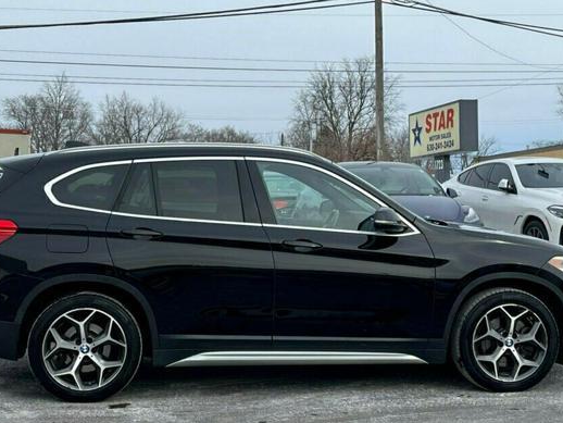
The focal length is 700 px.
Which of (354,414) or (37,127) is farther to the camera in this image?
(37,127)

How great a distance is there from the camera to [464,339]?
483 centimetres

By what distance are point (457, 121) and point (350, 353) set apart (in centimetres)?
2009

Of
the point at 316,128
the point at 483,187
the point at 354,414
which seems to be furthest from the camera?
the point at 316,128

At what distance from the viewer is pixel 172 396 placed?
15.8ft

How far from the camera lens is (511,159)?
41.6 feet

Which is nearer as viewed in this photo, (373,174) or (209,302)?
(209,302)

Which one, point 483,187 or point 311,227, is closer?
point 311,227

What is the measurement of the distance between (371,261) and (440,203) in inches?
194

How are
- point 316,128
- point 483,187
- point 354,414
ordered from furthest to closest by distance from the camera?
point 316,128 > point 483,187 > point 354,414

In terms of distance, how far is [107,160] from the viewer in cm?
475

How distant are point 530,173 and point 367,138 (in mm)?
59707

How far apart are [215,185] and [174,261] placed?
0.60 meters

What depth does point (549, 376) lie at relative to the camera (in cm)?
543

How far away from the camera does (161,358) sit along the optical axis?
15.1 ft

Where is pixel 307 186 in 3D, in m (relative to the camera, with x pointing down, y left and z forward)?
(-0.17, -0.18, 4.90)

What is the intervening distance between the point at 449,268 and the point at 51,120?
7551cm

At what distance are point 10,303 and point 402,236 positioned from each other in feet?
8.61

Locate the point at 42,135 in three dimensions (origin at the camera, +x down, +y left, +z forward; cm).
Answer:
(-816, 2559, 7491)

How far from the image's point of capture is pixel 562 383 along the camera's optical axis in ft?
17.3

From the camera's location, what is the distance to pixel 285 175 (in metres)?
4.91

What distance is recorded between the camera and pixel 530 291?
4998 mm

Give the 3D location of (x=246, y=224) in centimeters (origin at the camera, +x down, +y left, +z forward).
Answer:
(9, 24, 469)
